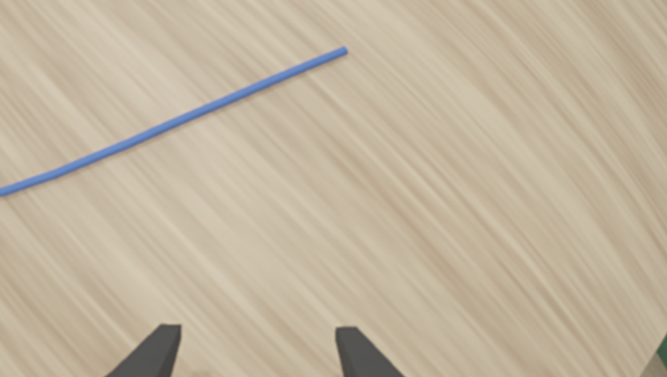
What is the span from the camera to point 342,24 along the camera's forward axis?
226mm

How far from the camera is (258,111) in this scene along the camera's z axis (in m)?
0.211

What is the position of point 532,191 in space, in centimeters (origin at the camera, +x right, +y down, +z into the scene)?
(9.7, 0.0, 22.9)

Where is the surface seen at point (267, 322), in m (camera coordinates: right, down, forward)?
(-0.026, 0.054, 0.197)

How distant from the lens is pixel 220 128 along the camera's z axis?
20.7 centimetres

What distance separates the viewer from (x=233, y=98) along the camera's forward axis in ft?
0.678

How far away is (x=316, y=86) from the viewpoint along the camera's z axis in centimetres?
21.8

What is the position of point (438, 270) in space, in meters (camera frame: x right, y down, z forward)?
(0.047, 0.035, 0.214)

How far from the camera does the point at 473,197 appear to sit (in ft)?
0.730

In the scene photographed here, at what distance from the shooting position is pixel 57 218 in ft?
0.616

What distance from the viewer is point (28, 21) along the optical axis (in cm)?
20.0

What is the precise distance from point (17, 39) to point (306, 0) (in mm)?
140

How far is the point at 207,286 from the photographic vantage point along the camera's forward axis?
19.5 cm
